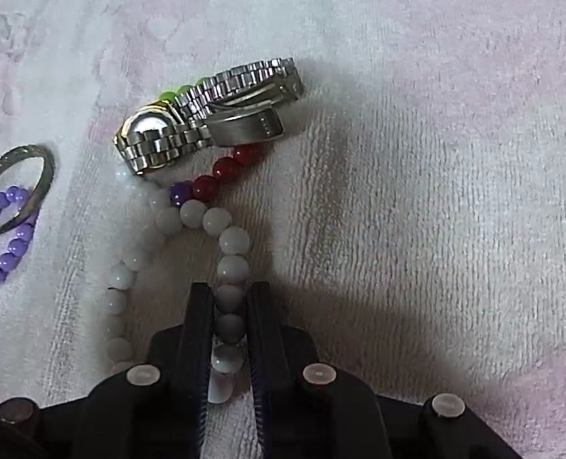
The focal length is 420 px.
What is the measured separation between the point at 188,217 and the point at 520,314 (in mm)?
110

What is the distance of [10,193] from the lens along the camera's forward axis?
0.629 feet

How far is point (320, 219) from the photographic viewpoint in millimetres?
127

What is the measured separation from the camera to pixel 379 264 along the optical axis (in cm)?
11.7

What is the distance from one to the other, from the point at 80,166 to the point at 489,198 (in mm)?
169

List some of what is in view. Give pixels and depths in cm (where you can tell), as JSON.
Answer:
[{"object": "white bead bracelet", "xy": [232, 244]}, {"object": "silver metal watch", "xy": [205, 115], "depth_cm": 14.5}]

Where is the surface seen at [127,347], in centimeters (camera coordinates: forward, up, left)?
(13.6, -4.3, 5.4)

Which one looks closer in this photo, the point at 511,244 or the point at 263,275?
the point at 511,244

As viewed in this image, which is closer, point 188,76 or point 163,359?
point 163,359

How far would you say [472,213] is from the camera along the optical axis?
0.11 m

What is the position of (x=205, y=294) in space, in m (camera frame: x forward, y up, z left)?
(0.113, -0.018, 0.021)

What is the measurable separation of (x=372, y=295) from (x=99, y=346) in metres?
0.10

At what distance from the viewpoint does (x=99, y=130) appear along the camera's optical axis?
0.580ft

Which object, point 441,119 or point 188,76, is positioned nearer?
point 441,119

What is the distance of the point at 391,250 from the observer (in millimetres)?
117

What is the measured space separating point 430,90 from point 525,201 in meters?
0.05

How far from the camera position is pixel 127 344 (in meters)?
0.14

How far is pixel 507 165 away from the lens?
0.366 ft
